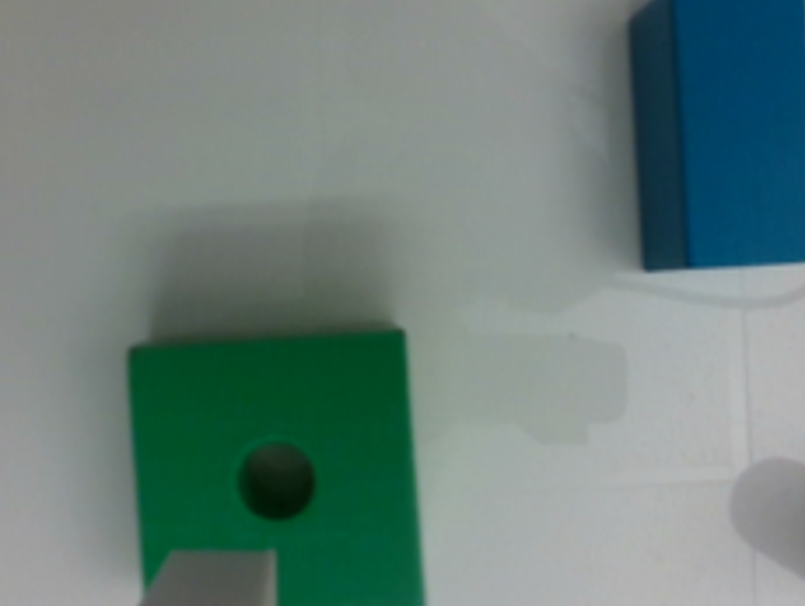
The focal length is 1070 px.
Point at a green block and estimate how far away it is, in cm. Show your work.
Position in the image: (278, 471)
Endpoints: (137, 488), (410, 468)
Span in the image = √((410 - 137)² + (488 - 468)²) = 274 px
Physical span ≈ 5.8 cm
Depth = focal length × physical span / span in the image = 1070 × 5.8 / 274 = 22.6 cm
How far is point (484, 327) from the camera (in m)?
0.255
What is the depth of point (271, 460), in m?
0.244
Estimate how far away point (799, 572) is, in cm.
25.6
